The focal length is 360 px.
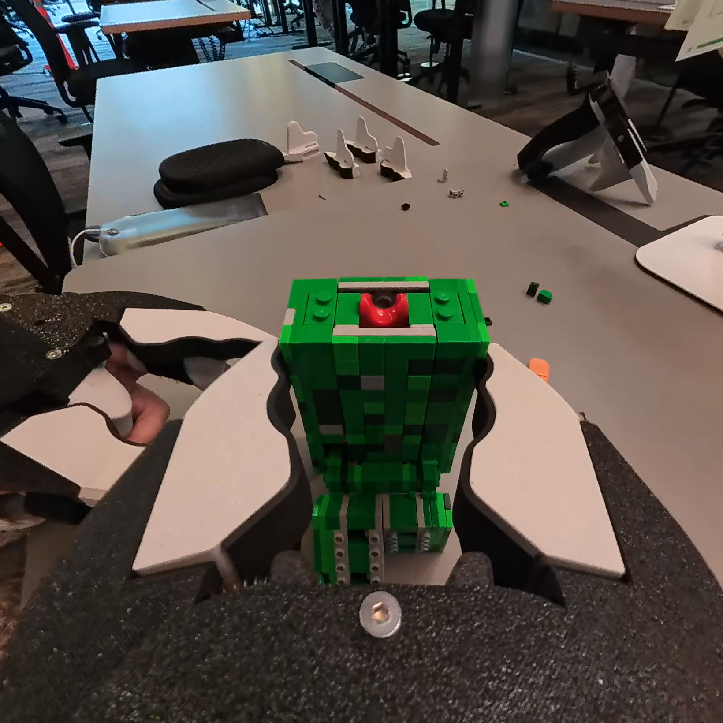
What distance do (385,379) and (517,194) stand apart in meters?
0.454

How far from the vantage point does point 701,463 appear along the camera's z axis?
0.699 feet

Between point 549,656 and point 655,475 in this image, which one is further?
point 655,475

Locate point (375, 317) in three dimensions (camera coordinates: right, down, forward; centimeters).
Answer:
(0.5, -1.4, 11.5)

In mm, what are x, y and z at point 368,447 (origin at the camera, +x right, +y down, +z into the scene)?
(4, 38, 157)

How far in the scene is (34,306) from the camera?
0.625 feet

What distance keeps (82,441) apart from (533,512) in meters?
0.170

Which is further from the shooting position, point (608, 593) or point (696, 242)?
point (696, 242)

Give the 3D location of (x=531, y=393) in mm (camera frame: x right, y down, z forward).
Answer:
(48, 9, 95)

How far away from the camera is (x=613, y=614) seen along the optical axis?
0.164ft

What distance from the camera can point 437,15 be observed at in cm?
286.9

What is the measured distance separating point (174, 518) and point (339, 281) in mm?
88

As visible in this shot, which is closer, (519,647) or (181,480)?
(519,647)

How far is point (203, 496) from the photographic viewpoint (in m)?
0.071

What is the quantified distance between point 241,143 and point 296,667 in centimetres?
71.8

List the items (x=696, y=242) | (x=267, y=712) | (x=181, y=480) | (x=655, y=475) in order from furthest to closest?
1. (x=696, y=242)
2. (x=655, y=475)
3. (x=181, y=480)
4. (x=267, y=712)

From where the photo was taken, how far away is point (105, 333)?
0.204 m

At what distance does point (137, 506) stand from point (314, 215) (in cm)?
44.6

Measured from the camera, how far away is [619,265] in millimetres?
349

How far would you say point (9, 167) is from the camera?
80.9cm

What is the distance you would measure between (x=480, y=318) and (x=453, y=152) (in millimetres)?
649

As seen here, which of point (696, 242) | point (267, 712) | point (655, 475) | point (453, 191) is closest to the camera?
point (267, 712)

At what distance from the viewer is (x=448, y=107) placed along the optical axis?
31.75 inches
